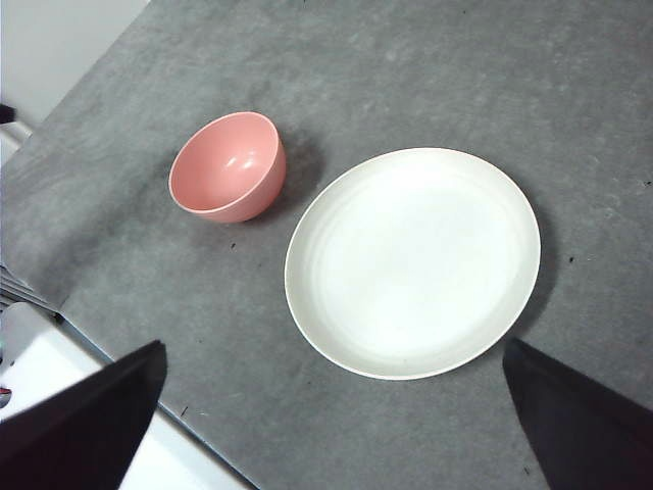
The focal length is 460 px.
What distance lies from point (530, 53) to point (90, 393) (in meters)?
0.470

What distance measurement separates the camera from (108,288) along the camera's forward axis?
49.5 cm

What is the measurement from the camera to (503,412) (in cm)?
30.5

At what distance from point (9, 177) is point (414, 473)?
0.700 m

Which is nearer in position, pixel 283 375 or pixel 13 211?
pixel 283 375

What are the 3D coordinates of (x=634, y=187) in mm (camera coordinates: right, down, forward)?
(223, -42, 345)

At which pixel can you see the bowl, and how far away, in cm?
(227, 166), 50.0 cm

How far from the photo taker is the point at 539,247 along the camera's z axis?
328 millimetres

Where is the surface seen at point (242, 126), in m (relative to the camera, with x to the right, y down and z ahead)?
(-0.097, -0.123, 0.482)

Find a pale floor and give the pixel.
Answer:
(71,377)

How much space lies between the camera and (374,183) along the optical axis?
419 mm

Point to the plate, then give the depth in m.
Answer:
(413, 260), 0.377 m

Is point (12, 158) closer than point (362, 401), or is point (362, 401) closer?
point (362, 401)

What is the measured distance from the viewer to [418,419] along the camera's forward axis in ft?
1.058

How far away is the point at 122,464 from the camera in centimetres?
10.2

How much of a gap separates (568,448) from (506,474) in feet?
0.749

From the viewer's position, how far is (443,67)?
47.3 centimetres

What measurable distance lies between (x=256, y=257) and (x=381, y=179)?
0.460ft

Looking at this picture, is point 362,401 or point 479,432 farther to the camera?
point 362,401

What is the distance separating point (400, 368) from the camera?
33.0 centimetres
